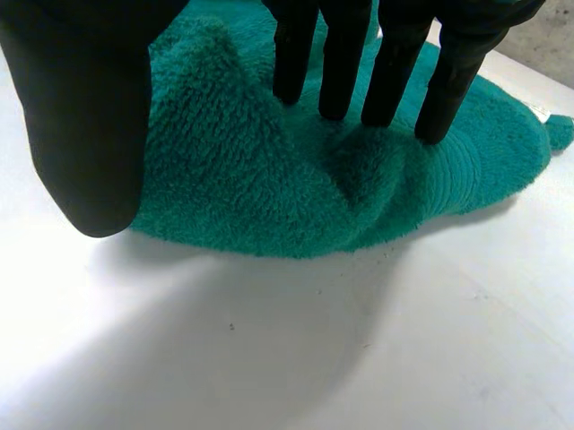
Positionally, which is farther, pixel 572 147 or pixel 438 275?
pixel 572 147

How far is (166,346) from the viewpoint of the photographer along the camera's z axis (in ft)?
0.538

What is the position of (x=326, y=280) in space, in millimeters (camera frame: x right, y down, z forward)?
(23, 38, 197)

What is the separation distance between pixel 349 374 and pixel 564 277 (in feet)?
0.528

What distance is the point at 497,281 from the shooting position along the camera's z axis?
21.4 cm

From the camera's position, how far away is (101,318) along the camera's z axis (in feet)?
0.547

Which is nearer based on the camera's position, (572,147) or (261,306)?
(261,306)

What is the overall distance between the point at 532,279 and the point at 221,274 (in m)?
0.191

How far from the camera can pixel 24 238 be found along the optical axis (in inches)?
7.18

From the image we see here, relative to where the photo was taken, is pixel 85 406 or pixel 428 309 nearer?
pixel 85 406

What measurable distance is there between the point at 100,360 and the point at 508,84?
539mm

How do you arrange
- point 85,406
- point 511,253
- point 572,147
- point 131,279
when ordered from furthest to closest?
point 572,147 > point 511,253 > point 131,279 > point 85,406

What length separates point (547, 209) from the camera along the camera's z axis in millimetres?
258

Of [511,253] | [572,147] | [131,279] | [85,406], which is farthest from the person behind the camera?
[572,147]

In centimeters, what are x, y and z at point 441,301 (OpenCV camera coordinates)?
(9.0, 5.1, 20.0)

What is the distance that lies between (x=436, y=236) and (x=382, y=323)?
2.93 inches

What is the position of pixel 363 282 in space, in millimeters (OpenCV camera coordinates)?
(45, 40, 200)

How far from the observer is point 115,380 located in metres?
0.152

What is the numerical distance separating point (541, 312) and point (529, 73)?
0.467m

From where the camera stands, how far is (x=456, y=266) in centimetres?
21.6

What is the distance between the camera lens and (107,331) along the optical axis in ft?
0.537

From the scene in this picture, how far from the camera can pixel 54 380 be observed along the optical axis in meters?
0.149
